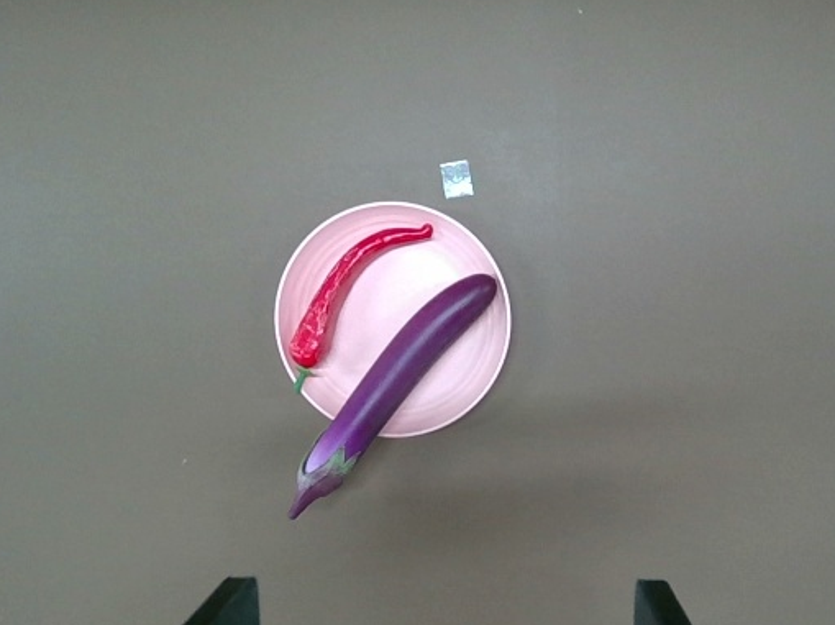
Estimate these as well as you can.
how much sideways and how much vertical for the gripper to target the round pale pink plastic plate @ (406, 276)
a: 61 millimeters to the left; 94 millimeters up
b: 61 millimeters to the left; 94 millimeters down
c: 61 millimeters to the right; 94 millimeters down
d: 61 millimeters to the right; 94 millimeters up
a: 61 millimeters to the left; 94 millimeters up
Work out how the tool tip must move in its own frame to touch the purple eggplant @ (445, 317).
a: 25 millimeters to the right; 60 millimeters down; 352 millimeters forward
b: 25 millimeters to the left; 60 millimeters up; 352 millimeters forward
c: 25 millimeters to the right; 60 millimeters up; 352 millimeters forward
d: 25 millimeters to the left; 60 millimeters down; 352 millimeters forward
b: 25 millimeters to the left; 60 millimeters up; 352 millimeters forward
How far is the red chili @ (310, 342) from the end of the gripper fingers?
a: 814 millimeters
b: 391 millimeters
b: 391 millimeters
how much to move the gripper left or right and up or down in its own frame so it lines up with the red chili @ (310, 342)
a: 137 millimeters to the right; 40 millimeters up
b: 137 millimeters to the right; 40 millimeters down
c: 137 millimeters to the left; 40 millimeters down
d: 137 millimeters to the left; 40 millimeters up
d: 137 millimeters to the left; 40 millimeters up
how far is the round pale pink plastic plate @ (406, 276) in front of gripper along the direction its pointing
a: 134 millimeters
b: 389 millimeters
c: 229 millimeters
b: 389 millimeters
